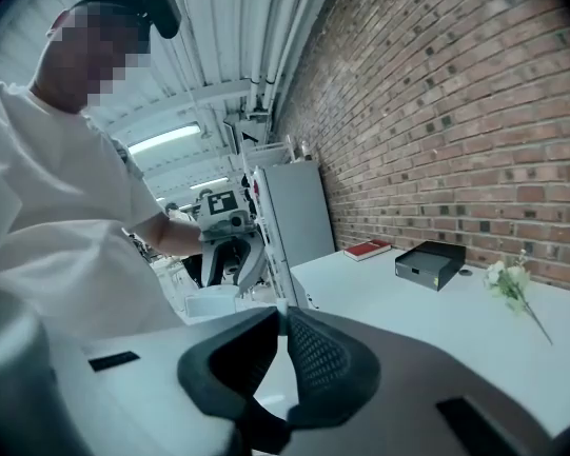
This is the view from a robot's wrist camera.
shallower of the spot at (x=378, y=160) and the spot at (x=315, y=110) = the spot at (x=378, y=160)
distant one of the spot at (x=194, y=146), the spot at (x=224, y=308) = the spot at (x=194, y=146)
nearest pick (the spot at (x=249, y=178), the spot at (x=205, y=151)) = the spot at (x=249, y=178)
